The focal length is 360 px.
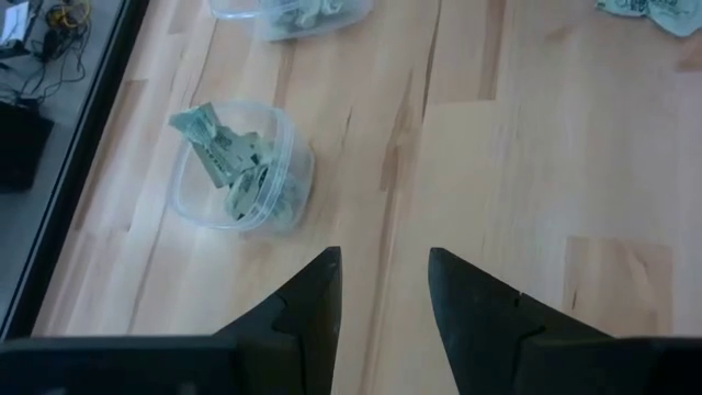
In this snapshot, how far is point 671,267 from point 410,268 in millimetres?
125

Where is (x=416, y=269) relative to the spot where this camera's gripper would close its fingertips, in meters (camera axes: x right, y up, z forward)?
(0.027, -0.022, 0.103)

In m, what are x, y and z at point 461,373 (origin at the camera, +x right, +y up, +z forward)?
(0.025, -0.040, 0.083)

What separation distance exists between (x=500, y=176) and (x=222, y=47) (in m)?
0.287

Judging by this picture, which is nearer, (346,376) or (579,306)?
(579,306)

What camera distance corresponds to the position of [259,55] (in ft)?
1.045

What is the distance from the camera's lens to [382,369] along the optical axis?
0.205 metres

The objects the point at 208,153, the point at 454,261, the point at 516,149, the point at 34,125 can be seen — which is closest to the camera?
the point at 454,261

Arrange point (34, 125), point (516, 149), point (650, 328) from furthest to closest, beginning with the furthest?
point (34, 125) → point (516, 149) → point (650, 328)

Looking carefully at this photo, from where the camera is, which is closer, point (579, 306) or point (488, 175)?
point (579, 306)

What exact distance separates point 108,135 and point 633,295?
469mm

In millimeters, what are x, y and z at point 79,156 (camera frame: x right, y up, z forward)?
(-292, 47, 374)

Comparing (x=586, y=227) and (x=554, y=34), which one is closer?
(x=586, y=227)

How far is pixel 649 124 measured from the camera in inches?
7.20

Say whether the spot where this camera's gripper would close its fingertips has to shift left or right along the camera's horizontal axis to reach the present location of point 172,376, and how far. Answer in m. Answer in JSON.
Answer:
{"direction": "left", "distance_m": 0.028}

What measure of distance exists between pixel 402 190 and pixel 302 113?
108mm

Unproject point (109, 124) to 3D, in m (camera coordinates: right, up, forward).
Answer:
(-0.270, 0.084, 0.388)

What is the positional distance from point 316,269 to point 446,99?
18.1 cm

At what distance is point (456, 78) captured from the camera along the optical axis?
0.234 m

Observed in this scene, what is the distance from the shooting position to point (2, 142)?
1.905 m

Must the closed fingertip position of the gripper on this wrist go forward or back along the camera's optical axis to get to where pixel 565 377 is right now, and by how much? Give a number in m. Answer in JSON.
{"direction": "back", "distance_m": 0.062}

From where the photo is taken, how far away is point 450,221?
0.212 metres

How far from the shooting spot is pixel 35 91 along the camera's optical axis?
7.448 ft

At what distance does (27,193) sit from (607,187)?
2722 millimetres

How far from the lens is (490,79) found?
0.225 metres

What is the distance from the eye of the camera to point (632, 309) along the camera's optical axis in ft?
0.546

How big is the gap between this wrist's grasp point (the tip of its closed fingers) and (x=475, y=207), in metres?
0.117
